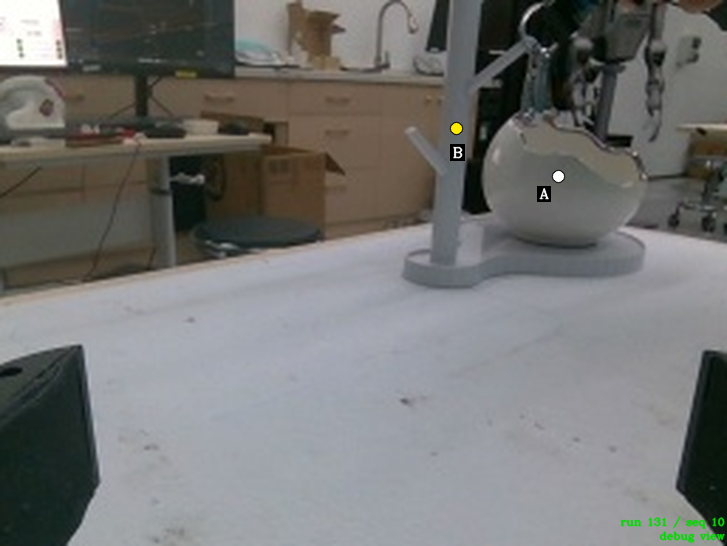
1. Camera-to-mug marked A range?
Roughly 48.3 cm
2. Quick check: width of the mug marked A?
Roughly 13.0 cm
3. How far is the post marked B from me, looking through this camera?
Roughly 42.9 cm
